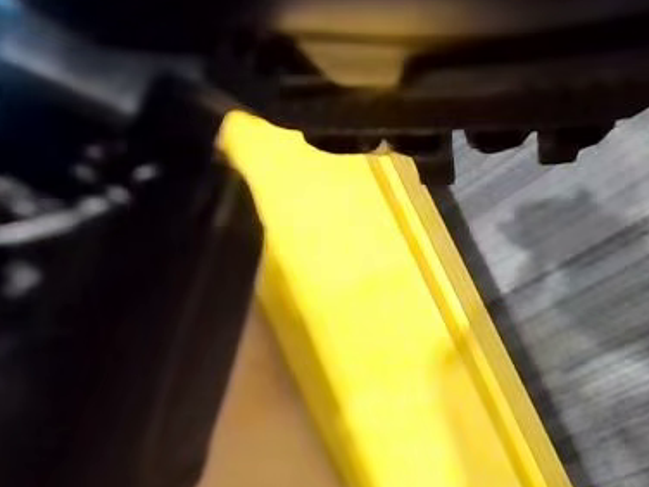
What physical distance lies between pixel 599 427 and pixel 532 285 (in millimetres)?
177

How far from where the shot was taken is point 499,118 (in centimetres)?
6.3

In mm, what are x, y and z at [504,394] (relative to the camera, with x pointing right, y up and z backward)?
(154, -130, -431)

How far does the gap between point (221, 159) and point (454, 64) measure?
2.6cm

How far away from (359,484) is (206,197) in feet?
1.50

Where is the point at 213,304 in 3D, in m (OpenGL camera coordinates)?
(-0.012, -0.007, -0.059)

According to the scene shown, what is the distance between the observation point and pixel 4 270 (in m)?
0.04

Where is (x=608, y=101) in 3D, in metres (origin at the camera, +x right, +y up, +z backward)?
(0.036, 0.018, -0.061)

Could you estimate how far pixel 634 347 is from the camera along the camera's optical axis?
53.2 cm

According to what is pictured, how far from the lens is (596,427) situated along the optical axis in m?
0.56

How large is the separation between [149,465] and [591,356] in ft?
1.98

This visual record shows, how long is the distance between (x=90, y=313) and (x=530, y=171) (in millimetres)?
600

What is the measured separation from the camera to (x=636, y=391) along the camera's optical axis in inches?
21.07

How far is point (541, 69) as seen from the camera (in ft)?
0.17

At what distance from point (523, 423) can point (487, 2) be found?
453 mm

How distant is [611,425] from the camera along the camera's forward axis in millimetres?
551

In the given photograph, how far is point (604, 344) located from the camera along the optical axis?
21.63 inches

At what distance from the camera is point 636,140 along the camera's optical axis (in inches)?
20.45
